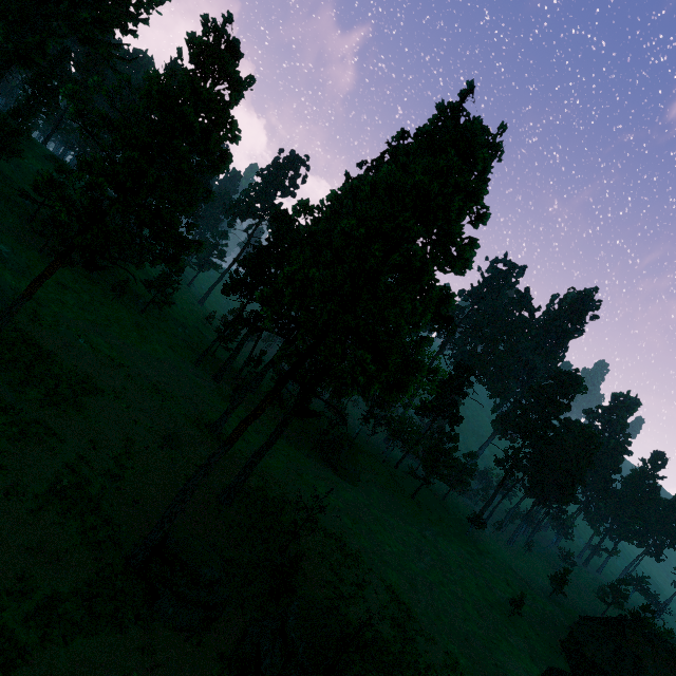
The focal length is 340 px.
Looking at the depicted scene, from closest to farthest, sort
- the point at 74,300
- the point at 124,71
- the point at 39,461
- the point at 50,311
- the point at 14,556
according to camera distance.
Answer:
the point at 14,556 → the point at 39,461 → the point at 50,311 → the point at 74,300 → the point at 124,71

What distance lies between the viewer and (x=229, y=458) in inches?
1328

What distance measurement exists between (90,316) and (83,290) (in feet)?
15.4

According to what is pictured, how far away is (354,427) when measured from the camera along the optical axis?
7531 cm

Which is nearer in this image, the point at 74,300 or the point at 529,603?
the point at 74,300

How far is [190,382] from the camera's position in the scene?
41.4 meters

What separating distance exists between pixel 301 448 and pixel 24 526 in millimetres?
37492

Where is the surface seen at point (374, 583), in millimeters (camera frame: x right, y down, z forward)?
(3319, 22365, 30781)

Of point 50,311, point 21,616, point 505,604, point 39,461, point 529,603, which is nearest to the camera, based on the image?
point 21,616

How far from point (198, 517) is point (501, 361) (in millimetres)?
70512

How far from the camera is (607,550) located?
259ft

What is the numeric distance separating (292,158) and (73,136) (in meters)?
50.9

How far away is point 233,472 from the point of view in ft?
105

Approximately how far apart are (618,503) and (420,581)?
2833 inches

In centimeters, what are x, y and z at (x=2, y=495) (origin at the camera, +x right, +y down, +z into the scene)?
(-1589, 748, 1602)

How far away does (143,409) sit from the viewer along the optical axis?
3008cm

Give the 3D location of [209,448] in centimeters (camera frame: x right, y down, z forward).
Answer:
(-1239, 1065, 3262)

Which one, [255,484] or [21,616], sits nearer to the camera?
[21,616]

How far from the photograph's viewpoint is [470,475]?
64.6 m

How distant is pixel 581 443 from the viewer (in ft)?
232

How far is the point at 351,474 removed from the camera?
5188 centimetres

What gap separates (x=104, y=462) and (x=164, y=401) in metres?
11.5

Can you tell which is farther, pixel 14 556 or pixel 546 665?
pixel 546 665
